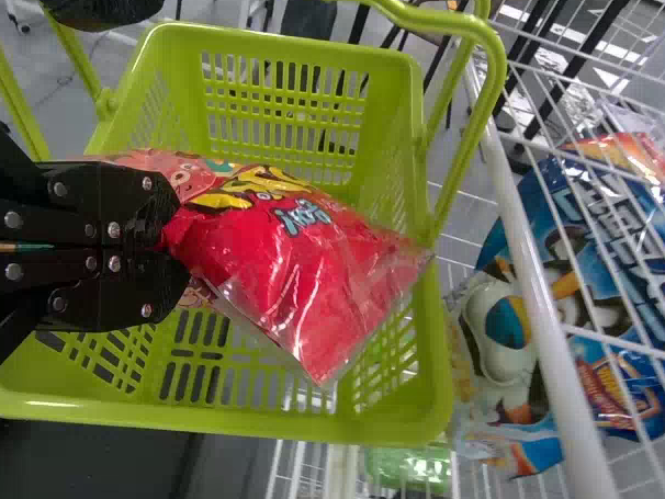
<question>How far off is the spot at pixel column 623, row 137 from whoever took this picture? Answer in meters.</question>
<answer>roughly 0.415 m</answer>
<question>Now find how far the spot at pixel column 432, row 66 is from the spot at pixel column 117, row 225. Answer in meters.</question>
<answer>roughly 1.677 m</answer>
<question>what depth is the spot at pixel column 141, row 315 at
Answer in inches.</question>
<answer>roughly 5.8 in</answer>
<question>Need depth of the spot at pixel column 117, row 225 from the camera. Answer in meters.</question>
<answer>roughly 0.131 m</answer>
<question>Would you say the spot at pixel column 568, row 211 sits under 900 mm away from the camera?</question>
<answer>yes</answer>
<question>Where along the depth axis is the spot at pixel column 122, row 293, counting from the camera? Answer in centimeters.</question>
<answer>roughly 13.6 cm</answer>
